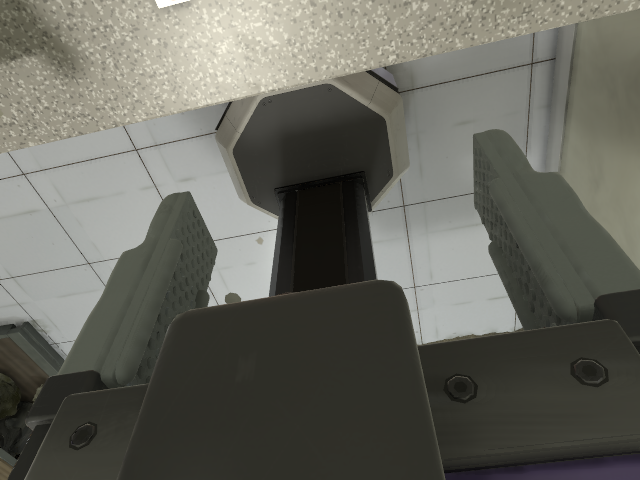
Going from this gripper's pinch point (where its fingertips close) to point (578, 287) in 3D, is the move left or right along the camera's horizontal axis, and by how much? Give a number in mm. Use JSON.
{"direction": "right", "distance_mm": 46}

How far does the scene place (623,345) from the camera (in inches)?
2.58

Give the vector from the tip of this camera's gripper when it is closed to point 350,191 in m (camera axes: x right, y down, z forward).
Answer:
(0.072, -0.108, 0.984)

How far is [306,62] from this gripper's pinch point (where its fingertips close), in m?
0.249

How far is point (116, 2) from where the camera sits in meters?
0.342

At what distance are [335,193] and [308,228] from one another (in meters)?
0.145

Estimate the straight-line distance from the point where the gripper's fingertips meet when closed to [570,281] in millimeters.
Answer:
85

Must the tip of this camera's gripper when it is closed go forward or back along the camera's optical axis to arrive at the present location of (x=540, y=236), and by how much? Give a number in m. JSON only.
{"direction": "back", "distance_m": 0.057}

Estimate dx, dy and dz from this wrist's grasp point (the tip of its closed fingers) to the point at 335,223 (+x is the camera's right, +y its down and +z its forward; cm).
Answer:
(3.1, -2.3, 89.2)

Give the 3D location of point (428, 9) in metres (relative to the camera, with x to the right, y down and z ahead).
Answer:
(0.083, -0.176, 0.345)

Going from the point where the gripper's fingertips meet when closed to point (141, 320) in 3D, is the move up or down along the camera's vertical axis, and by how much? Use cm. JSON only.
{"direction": "down", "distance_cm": 3.5}

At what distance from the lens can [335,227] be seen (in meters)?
1.038

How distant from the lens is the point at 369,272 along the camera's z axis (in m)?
0.914

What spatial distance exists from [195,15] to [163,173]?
47.36 inches

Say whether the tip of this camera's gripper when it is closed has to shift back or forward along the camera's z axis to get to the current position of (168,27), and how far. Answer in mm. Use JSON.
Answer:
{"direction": "forward", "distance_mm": 195}

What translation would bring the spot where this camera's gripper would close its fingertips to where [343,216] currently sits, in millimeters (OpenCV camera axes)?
(51, -40, 904)

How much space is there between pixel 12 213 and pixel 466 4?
1.711 m

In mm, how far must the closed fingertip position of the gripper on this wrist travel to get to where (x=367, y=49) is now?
250

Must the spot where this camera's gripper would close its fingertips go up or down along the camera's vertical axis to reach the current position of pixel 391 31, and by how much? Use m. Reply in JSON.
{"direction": "up", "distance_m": 0.149}

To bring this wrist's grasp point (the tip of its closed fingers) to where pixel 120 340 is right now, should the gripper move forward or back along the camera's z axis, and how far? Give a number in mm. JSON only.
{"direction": "back", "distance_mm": 53}
